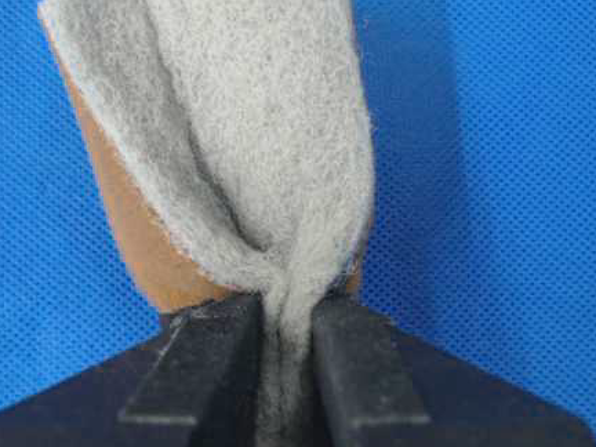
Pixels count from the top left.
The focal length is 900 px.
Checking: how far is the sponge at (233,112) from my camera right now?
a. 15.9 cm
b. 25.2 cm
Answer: a
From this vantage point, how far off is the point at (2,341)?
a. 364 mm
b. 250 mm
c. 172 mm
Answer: c
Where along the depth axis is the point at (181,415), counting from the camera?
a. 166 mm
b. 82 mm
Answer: b
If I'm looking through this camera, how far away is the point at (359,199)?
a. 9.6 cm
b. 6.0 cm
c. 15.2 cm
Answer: c
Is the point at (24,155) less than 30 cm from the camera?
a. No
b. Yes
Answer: b
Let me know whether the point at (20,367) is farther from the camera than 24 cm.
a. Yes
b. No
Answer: b
